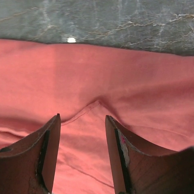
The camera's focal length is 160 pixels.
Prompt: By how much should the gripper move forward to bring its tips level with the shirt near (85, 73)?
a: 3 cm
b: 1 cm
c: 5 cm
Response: c: 5 cm

